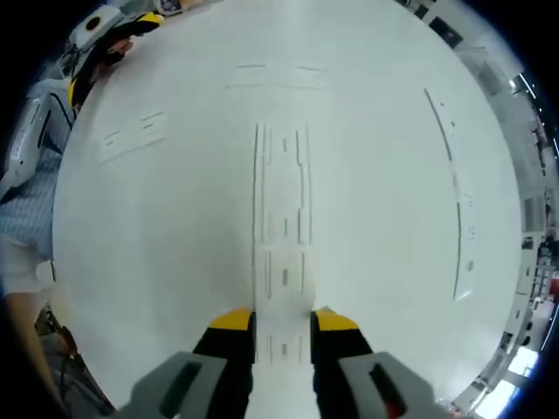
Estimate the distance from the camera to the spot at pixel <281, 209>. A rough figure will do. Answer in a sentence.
It's about 13cm away.
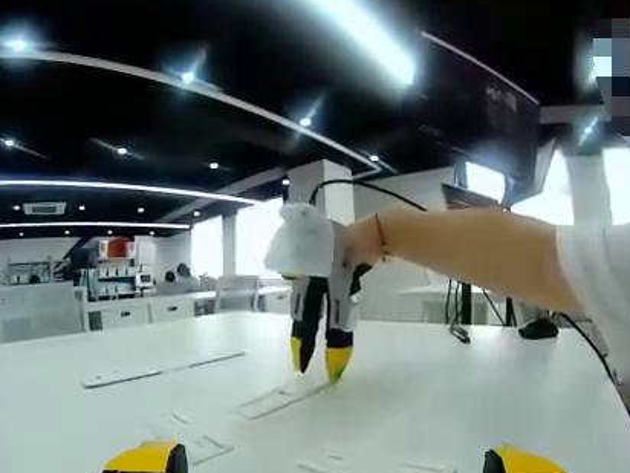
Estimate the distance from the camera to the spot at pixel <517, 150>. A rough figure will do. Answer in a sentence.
It's about 92cm away.
